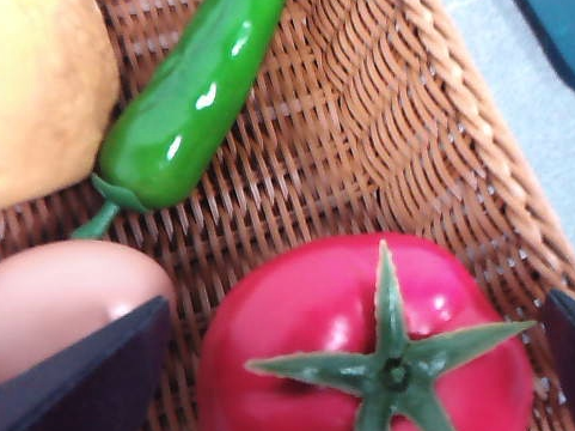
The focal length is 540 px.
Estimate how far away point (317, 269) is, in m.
0.129
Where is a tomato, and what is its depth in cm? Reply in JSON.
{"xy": [367, 353], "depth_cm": 12.0}
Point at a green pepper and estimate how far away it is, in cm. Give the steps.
Position in the image: (207, 71)
Edges: (171, 52), (245, 98)
Size in the image = √((245 − 171)² + (98 − 52)²) = 87 px
Actual size ≈ 3.0 cm
Distance = focal length × actual size / size in the image = 540 × 3.0 / 87 = 18.6 cm
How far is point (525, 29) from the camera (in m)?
0.250
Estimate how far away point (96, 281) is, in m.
0.151
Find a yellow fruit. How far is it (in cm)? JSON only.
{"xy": [28, 71], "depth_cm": 15.8}
